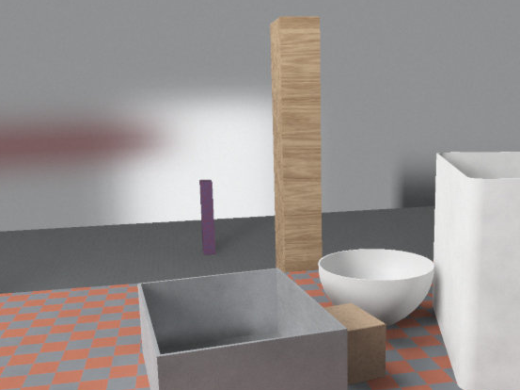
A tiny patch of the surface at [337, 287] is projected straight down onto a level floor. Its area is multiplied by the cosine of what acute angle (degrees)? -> 79°
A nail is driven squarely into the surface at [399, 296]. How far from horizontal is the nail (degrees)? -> 15°
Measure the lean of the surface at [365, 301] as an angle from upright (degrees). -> 22°
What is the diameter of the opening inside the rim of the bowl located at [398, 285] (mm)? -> 166 mm
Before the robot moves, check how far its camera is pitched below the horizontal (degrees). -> 9°
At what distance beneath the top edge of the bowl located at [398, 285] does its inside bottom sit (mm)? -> 82 mm
